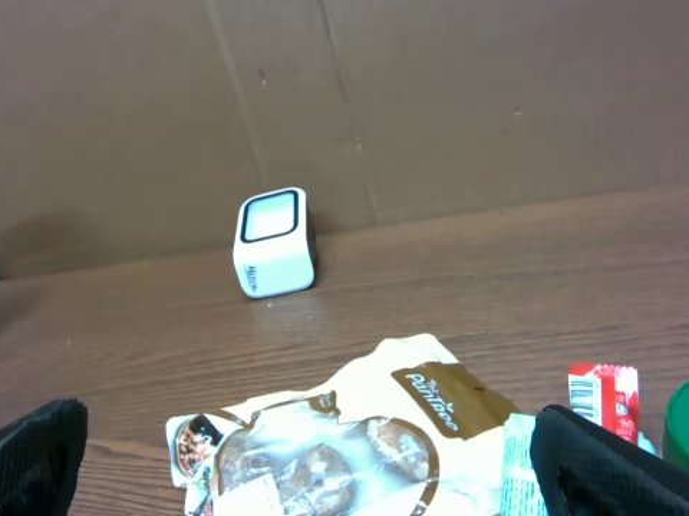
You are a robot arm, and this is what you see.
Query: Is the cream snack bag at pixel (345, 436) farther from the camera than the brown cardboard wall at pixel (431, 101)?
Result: no
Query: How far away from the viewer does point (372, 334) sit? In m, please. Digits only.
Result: 0.430
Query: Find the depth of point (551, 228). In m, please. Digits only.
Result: 0.523
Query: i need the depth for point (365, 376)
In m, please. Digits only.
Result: 0.347
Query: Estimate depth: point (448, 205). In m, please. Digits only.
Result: 0.615
